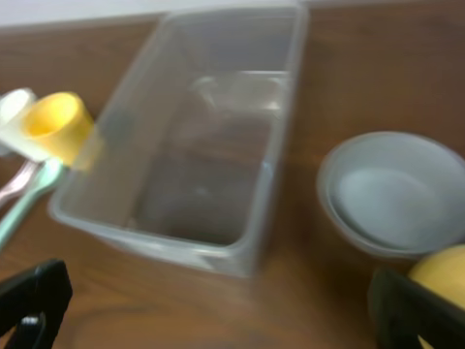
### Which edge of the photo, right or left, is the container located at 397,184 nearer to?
Right.

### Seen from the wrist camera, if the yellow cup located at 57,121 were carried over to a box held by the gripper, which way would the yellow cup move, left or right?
Right.

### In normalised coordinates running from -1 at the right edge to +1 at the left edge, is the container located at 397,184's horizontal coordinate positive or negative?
Negative.

